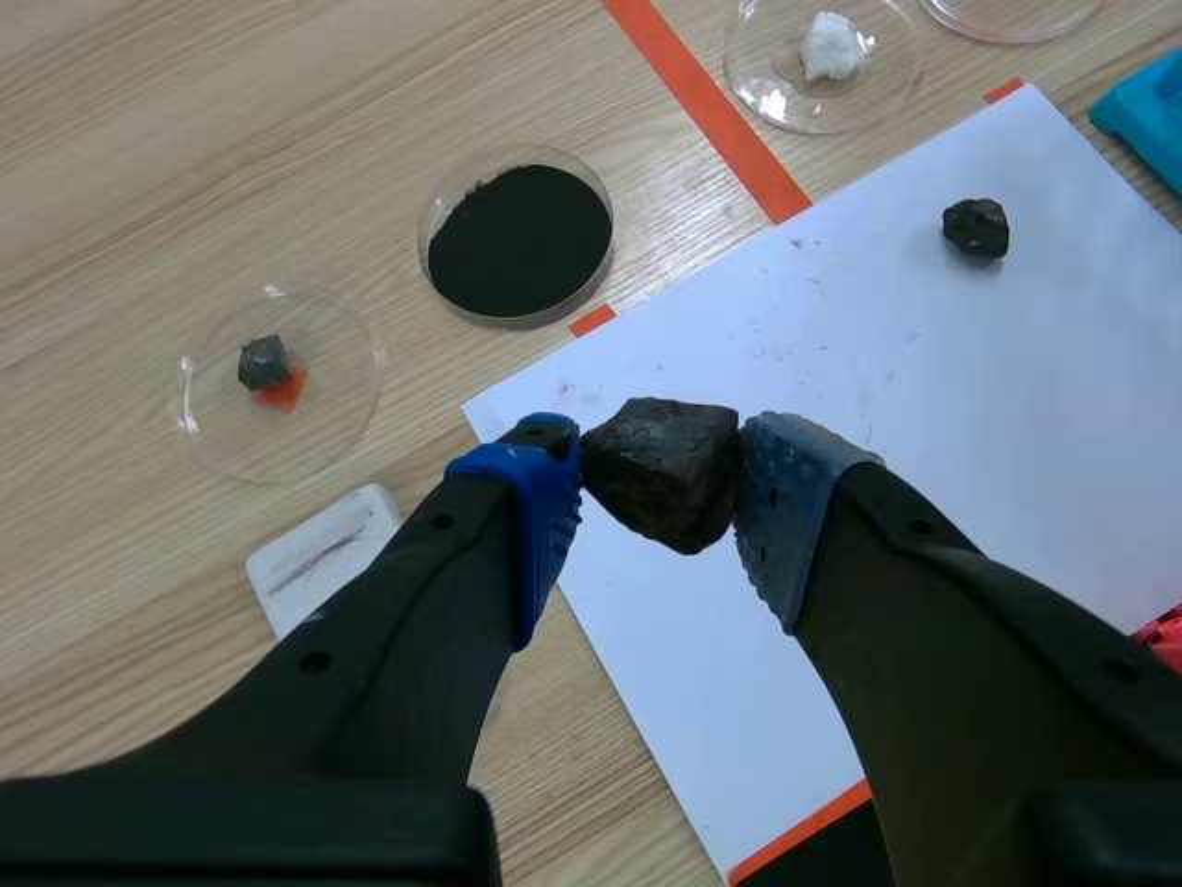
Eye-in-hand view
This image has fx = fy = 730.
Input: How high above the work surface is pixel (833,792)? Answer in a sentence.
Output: Relative to the work surface, the height of pixel (833,792) is 0 inches.
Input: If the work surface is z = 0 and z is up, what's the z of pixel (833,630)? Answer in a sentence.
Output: Measured up from the work surface, pixel (833,630) is at 6 inches.
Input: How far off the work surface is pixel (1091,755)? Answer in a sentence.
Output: Relative to the work surface, the height of pixel (1091,755) is 8 inches.
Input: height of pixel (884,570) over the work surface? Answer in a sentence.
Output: Pixel (884,570) is 7 inches above the work surface.
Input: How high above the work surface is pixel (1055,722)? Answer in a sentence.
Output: Pixel (1055,722) is 8 inches above the work surface.
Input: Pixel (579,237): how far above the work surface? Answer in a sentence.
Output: Relative to the work surface, the height of pixel (579,237) is 0 inches.
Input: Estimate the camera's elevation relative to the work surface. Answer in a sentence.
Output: The camera is 11 inches above the work surface.
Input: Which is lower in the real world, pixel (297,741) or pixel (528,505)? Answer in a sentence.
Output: The one that's lower is pixel (528,505).
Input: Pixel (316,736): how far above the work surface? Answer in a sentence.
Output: Relative to the work surface, the height of pixel (316,736) is 8 inches.
